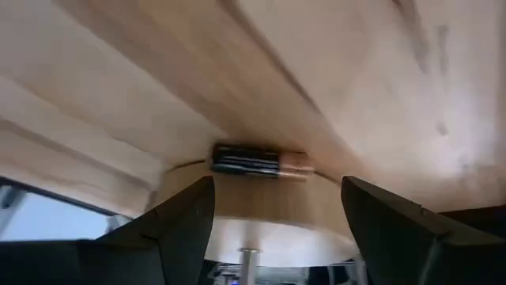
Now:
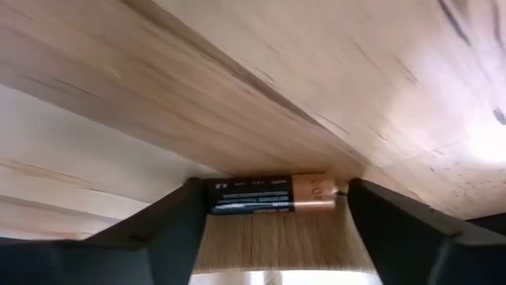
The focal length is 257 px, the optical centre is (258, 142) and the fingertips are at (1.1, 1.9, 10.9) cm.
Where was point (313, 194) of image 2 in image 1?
[294, 167]
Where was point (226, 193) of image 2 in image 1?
[228, 155]
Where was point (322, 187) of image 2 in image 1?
[302, 163]
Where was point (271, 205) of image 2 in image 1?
[261, 171]
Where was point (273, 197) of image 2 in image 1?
[263, 164]
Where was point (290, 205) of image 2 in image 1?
[275, 173]
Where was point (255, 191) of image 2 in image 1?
[251, 157]
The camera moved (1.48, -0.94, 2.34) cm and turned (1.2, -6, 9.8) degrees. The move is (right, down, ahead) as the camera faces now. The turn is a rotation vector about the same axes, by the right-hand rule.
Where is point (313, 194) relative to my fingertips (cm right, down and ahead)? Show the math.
In image 1: (294, 167)
Lens distortion: small
Corrected for the turn = (294, 167) rotated by (-1.2, 6, -9.8) degrees = (326, 164)
Disparity in y = 164 - 194 = -30 px
Pixels from centre = 164 - 142 = 22 px
Depth = (focal length × move down - pixels from centre × move ahead) / disparity = (257 × (-0.94) - 22 × 2.34) / (-30) = (-241.58 - 51.48) / (-30) = -293.06 / (-30) = 9.8 cm
Right of the camera = (x - centre x) × depth / focal length = (313 - 258) × 9.8 / 257 = 2.1 cm
Down from the camera = (y - centre y) × depth / focal length = (194 - 142) × 9.8 / 257 = 2.0 cm
From the fingertips = (right, down, depth) - fingertips = (2.1, 2.0, 9.8) - (1.1, 1.9, 10.9) = (1.0, 0.1, -1.1) cm
Would the fingertips close on that exact spot? yes
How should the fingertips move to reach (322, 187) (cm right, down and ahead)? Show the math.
In image 1: (302, 163)
Lens distortion: small
Corrected for the turn = (302, 163) rotated by (-1.2, 6, -9.8) degrees = (334, 159)
Disparity in y = 159 - 187 = -28 px
Pixels from centre = 159 - 142 = 17 px
Depth = (focal length × move down - pixels from centre × move ahead) / disparity = (257 × (-0.94) - 17 × 2.34) / (-28) = (-241.58 - 39.78) / (-28) = -281.36 / (-28) = 10.0 cm
Right of the camera = (x - centre x) × depth / focal length = (322 - 258) × 10.0 / 257 = 2.5 cm
Down from the camera = (y - centre y) × depth / focal length = (187 - 142) × 10.0 / 257 = 1.8 cm
From the fingertips = (right, down, depth) - fingertips = (2.5, 1.8, 10.0) - (1.1, 1.9, 10.9) = (1.4, -0.1, -0.9) cm
Would the fingertips close on that exact spot? yes
